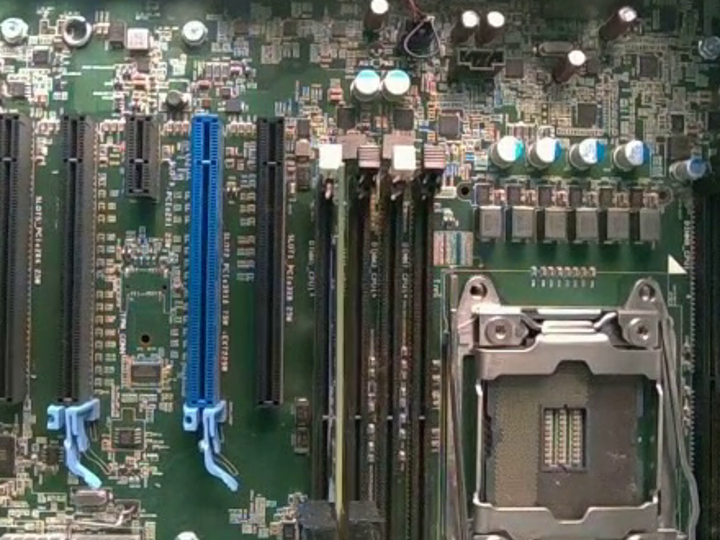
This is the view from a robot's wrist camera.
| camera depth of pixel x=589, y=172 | 22.0 centimetres |
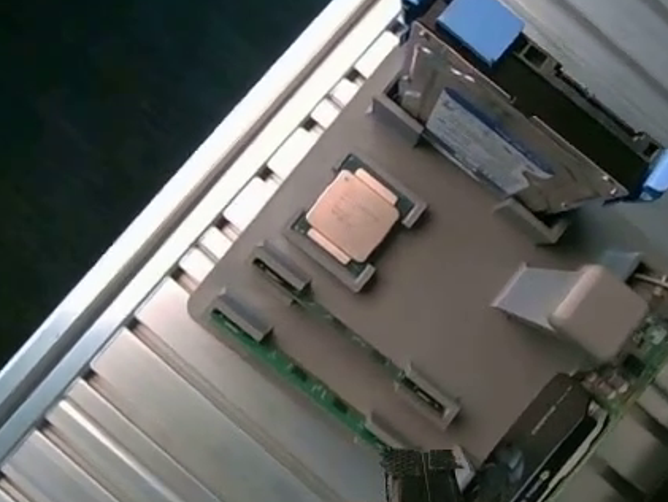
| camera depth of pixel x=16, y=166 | 128.0 centimetres |
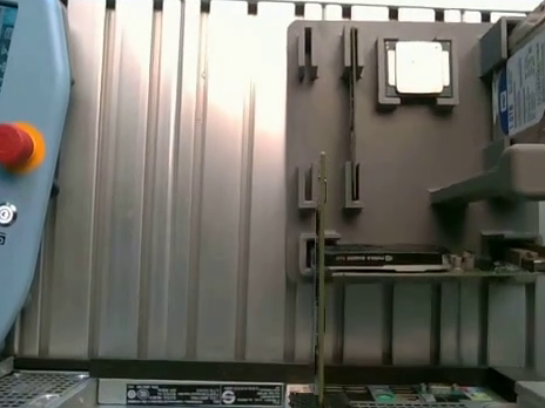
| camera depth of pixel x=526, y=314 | 36.9 centimetres |
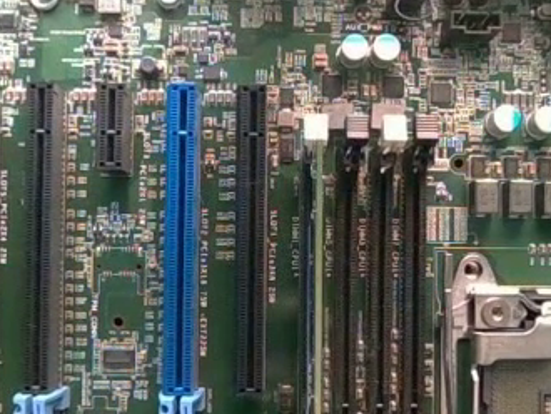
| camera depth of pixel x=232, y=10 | 20.7 centimetres |
